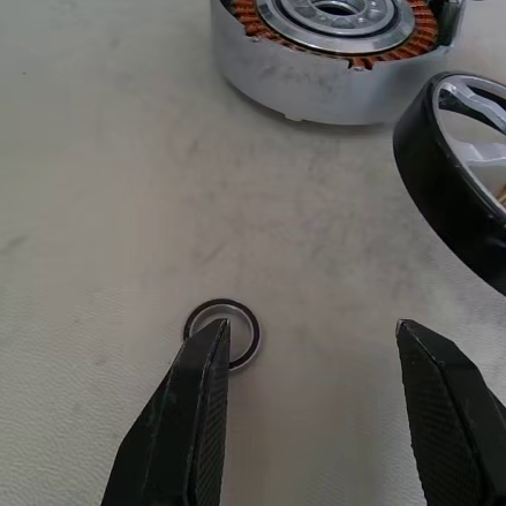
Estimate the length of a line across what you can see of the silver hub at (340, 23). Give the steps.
Physical span ≈ 5.6 cm
Opposite edges: (267, 23), (414, 23)
Span in pixels = 414 - 267 = 147 px
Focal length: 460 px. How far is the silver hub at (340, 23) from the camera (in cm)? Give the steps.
Depth = focal length × physical span / span in pixels = 460 × 5.6 / 147 = 17.5 cm
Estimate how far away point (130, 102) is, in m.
0.166
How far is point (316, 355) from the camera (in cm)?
11.8
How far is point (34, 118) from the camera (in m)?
0.156
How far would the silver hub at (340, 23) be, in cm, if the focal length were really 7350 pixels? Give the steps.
Depth = focal length × physical span / span in pixels = 7350 × 5.6 / 147 = 280.0 cm
